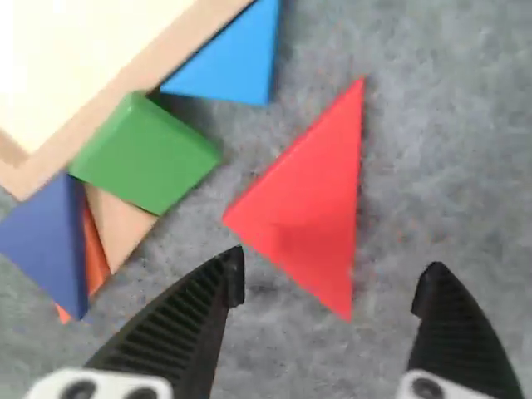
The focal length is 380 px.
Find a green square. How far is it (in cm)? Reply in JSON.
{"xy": [141, 153], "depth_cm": 12.4}
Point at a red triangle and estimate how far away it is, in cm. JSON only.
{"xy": [311, 209], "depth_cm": 13.9}
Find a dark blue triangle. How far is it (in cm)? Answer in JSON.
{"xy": [42, 237], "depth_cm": 14.0}
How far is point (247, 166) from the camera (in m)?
0.139
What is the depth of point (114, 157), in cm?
12.4
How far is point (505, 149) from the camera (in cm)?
13.3
